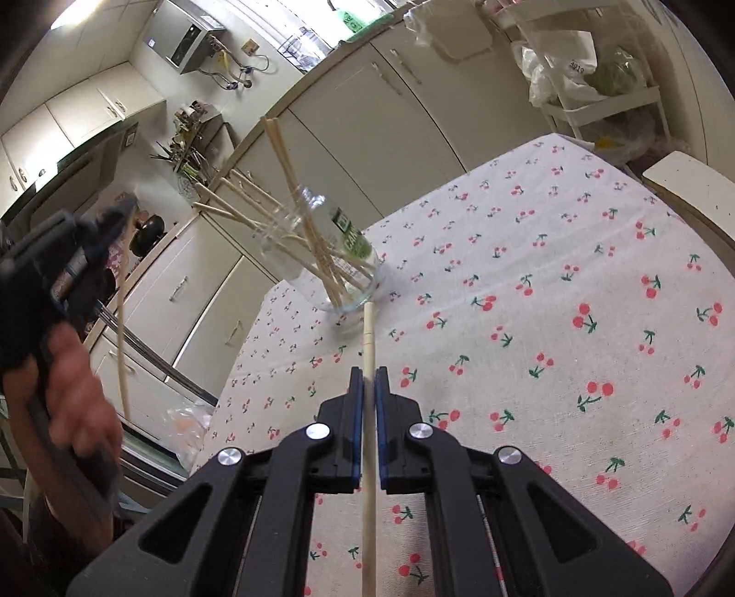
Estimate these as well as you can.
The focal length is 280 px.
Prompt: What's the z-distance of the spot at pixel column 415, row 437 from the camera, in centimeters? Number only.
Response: 7.6

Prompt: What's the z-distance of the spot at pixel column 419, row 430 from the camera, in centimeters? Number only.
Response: 7.9

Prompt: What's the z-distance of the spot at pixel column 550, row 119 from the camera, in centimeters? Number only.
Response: 57.5

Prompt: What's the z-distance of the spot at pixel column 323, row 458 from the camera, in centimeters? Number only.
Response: 7.2

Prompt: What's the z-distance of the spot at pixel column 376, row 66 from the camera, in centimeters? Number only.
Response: 63.8

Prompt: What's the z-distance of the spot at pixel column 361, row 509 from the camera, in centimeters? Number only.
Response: 13.2

